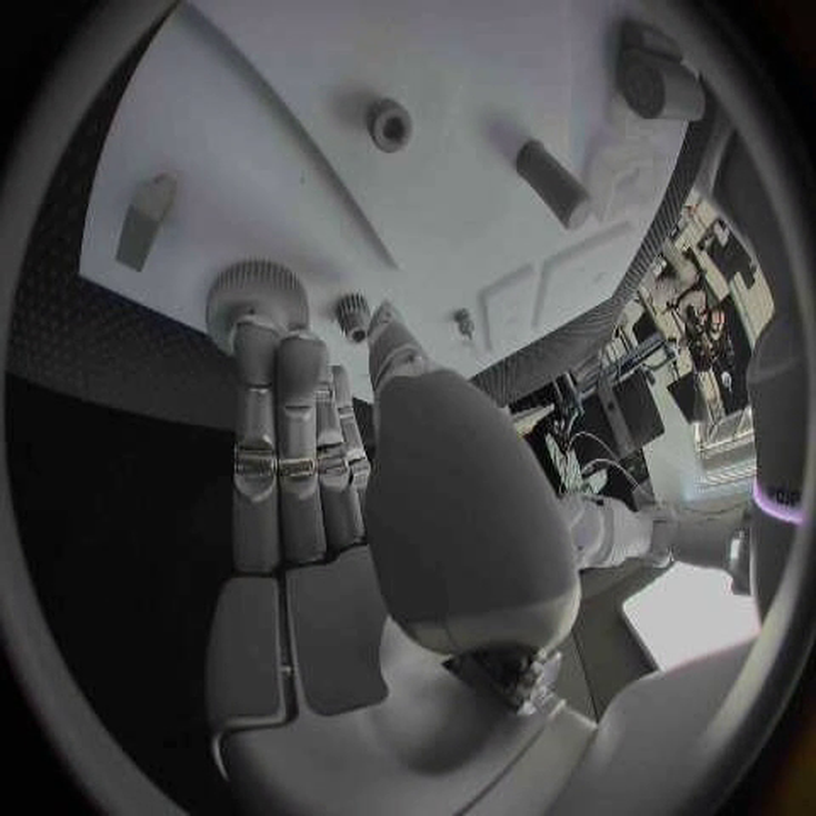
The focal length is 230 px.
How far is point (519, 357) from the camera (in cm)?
34.5
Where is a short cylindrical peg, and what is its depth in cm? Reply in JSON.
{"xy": [551, 181], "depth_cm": 6.1}
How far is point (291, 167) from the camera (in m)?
0.07
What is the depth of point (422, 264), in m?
0.12
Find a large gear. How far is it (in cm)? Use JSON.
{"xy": [259, 298], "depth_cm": 9.7}
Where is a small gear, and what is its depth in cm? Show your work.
Pixel: (352, 310)
Endpoints: (339, 325), (369, 310)
Size in pixels = √((369 − 339)² + (325 − 310)²) = 34 px
Physical size ≈ 2.1 cm
Distance = focal length × physical size ÷ size in pixels = 230 × 2.1 ÷ 34 = 14.2 cm
